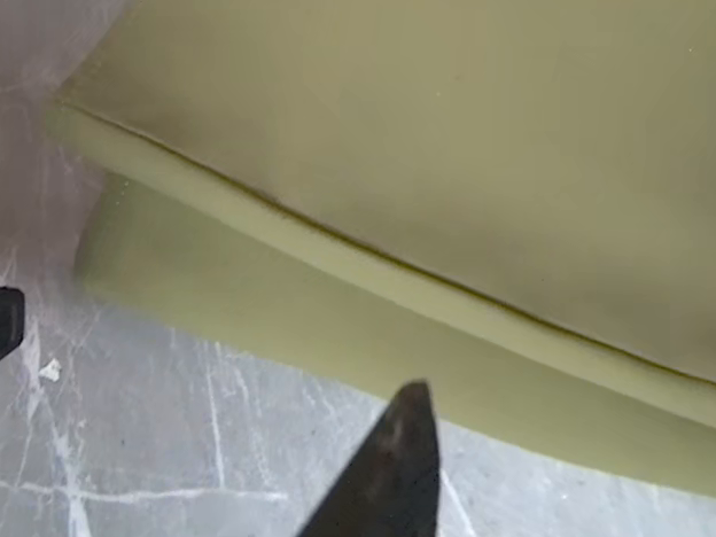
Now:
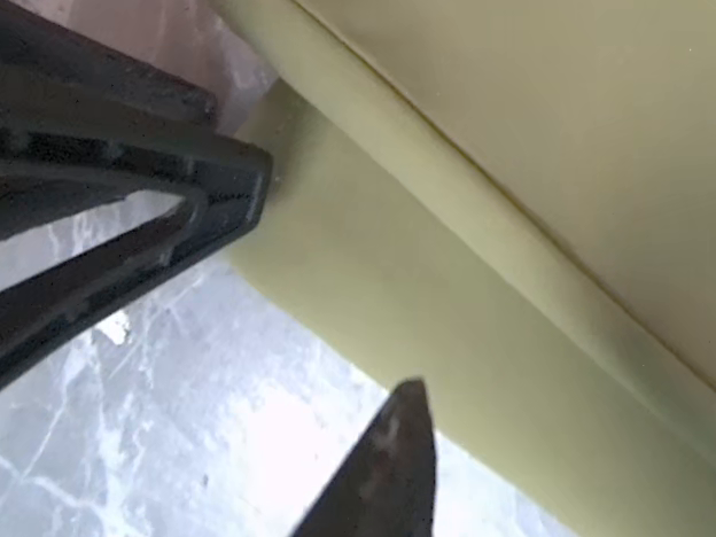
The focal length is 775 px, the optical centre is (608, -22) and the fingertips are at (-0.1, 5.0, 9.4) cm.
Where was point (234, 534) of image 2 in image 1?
[146, 469]
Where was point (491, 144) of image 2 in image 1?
[243, 166]
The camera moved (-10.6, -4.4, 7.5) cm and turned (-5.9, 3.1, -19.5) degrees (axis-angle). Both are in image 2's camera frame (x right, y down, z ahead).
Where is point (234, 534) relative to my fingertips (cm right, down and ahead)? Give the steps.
Same point in image 1: (146, 469)
Lens distortion: small
With the camera's turn undone = (146, 469) rotated by (5.9, -3.1, 19.5) degrees = (-13, 198)
Shift in y = 198 − 534 = -336 px
Pixels from centre = 198 − (-22) = 220 px
Depth = (focal length × move down − pixels from centre × move ahead) ÷ shift = (775 × (-4.4) − 220 × 7.5) ÷ (-336) = (-3410 − 1650) ÷ (-336) = -5060 ÷ (-336) = 15.1 cm
Right of the camera ≈ -7.3 cm
Down from the camera ≈ 10.2 cm
From the fingertips = (right, down, depth) − fingertips = (-7.3, 10.2, 15.1) − (-0.1, 5.0, 9.4) = (-7.2, 5.2, 5.7) cm
Is that point where the fingertips would close? no
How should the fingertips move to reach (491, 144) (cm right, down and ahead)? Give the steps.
Same point in image 1: (243, 166)
Lens distortion: small
With the camera's turn undone = (243, 166) rotated by (5.9, -3.1, 19.5) degrees = (166, -52)
Shift in x = 166 − 491 = -325 px
Pixels from centre = 166 − 608 = -442 px
Depth = (focal length × move right − pixels from centre × move ahead) ÷ shift = (775 × (-10.6) − (-442) × 7.5) ÷ (-325) = (-8215 − (-3315)) ÷ (-325) = -4900 ÷ (-325) = 15.1 cm
Right of the camera ≈ -2.3 cm
Down from the camera ≈ 3.0 cm
From the fingertips = (right, down, depth) − fingertips = (-2.3, 3.0, 15.1) − (-0.1, 5.0, 9.4) = (-2.2, -2.0, 5.7) cm
Is that point where the fingertips would close? no
